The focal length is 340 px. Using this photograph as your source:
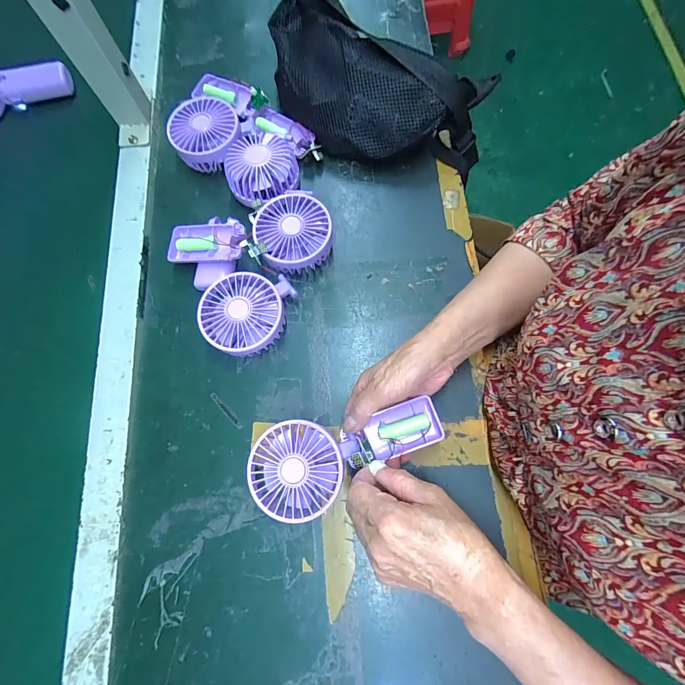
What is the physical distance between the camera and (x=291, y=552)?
0.330 metres

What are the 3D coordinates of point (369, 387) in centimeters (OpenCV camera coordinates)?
(2.4, 4.0, 30.3)

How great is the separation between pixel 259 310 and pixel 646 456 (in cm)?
31.9

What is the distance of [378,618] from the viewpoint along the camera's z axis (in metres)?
0.313

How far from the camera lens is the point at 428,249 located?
0.410 meters

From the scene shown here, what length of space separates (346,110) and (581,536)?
45.8 centimetres

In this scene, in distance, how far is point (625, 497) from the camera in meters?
0.193

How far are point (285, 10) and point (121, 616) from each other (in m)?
0.697

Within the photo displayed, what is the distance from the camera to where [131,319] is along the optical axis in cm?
39.4

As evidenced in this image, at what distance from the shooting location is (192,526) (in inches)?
13.40

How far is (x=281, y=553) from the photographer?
0.330 metres

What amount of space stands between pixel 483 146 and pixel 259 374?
4.767 ft

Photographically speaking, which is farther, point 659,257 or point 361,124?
point 361,124

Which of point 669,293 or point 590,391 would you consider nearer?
point 669,293

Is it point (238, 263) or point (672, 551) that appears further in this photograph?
point (238, 263)

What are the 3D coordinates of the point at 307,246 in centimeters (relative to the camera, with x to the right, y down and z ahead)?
(-3.9, -10.7, 38.2)

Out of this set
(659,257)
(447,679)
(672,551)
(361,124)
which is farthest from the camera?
(361,124)

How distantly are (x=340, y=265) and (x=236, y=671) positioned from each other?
410mm

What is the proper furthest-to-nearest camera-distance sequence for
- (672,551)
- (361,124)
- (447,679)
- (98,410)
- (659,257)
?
(361,124), (98,410), (447,679), (659,257), (672,551)

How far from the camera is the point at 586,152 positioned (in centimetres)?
149.8

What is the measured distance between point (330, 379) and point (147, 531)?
0.235 m

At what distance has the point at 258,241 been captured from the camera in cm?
37.6

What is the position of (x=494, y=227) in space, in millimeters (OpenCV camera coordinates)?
(401, -302, 905)
